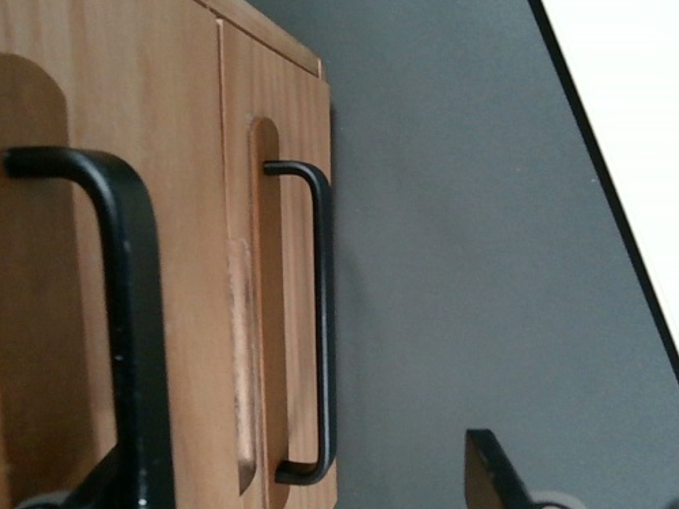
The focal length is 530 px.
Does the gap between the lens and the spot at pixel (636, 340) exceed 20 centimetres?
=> Yep.
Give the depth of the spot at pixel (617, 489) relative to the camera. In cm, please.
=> Roughly 35.9 centimetres.
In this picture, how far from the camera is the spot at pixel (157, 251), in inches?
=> I'd estimate 4.8 inches.
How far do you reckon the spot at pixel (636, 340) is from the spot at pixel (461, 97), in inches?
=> It comes to 7.8 inches.
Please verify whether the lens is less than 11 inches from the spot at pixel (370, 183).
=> Nope.
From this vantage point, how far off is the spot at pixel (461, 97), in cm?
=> 35.4 centimetres.
